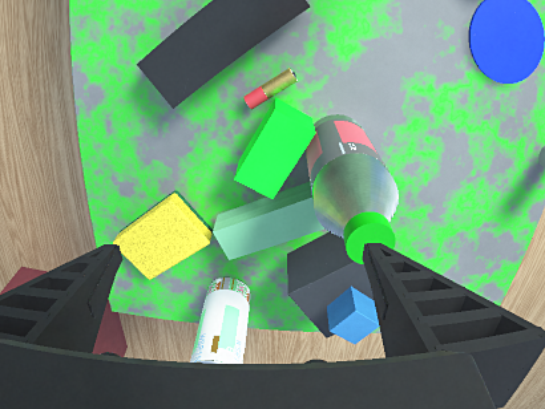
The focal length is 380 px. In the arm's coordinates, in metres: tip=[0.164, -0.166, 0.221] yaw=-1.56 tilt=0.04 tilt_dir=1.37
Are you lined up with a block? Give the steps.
Block: pixel (274, 149)
Where the gripper would land: (267, 91)
Offset right in the picture ≈ 0.007 m
Offset up in the picture ≈ -0.043 m
Picture right, in the arm's axes = (cos(yaw), sin(yaw)) = (cos(-1.56), sin(-1.56)) = (0.011, -1.000)
Picture up, in the arm's axes = (-sin(yaw), cos(yaw)) = (1.000, 0.011)
Move = offset right × picture right + offset up × picture up = 0.007 × (0.011, -1.000) + (-0.043) × (1.000, 0.011) = (-0.043, -0.007) m
New position = tip + move = (0.164, -0.166) + (-0.043, -0.007) = (0.121, -0.173) m
Distance to move = √((-0.043)² + (-0.007)²) = 0.044 m
Lined up (within 0.02 m)? 0.044 ≥ 0.02, so no
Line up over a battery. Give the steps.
Battery: pixel (270, 88)
Where the gripper would land: (267, 91)
Offset right in the picture ≈ 0.002 m
Offset up in the picture ≈ 0.003 m
Picture right, in the arm's axes = (cos(yaw), sin(yaw)) = (cos(-1.56), sin(-1.56)) = (0.011, -1.000)
Picture up, in the arm's axes = (-sin(yaw), cos(yaw)) = (1.000, 0.011)
Move = offset right × picture right + offset up × picture up = 0.002 × (0.011, -1.000) + 0.003 × (1.000, 0.011) = (0.003, -0.002) m
New position = tip + move = (0.164, -0.166) + (0.003, -0.002) = (0.167, -0.168) m
Distance to move = √(0.003² + (-0.002)²) = 0.004 m
Lined up before moving (within 0.02 m)? 0.004 < 0.02, so yes
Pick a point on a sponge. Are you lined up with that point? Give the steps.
Sponge: pixel (164, 235)
Where the gripper would land: (267, 91)
Offset right in the picture ≈ -0.113 m
Offset up in the picture ≈ -0.147 m
Picture right, in the arm's axes = (cos(yaw), sin(yaw)) = (cos(-1.56), sin(-1.56)) = (0.011, -1.000)
Picture up, in the arm's axes = (-sin(yaw), cos(yaw)) = (1.000, 0.011)
Move = offset right × picture right + offset up × picture up = -0.113 × (0.011, -1.000) + (-0.147) × (1.000, 0.011) = (-0.148, 0.111) m
New position = tip + move = (0.164, -0.166) + (-0.148, 0.111) = (0.016, -0.055) m
Distance to move = √((-0.148)² + 0.111²) = 0.185 m
Lined up (within 0.02 m)? 0.185 ≥ 0.02, so no
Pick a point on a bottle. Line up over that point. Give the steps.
Bottle: pixel (351, 185)
Where the gripper would land: (267, 91)
Offset right in the picture ≈ 0.058 m
Offset up in the picture ≈ -0.035 m
Picture right, in the arm's axes = (cos(yaw), sin(yaw)) = (cos(-1.56), sin(-1.56)) = (0.011, -1.000)
Picture up, in the arm's axes = (-sin(yaw), cos(yaw)) = (1.000, 0.011)
Move = offset right × picture right + offset up × picture up = 0.058 × (0.011, -1.000) + (-0.035) × (1.000, 0.011) = (-0.034, -0.058) m
New position = tip + move = (0.164, -0.166) + (-0.034, -0.058) = (0.130, -0.224) m
Distance to move = √((-0.034)² + (-0.058)²) = 0.067 m
Lined up before moving (within 0.02 m)? 0.067 ≥ 0.02, so no
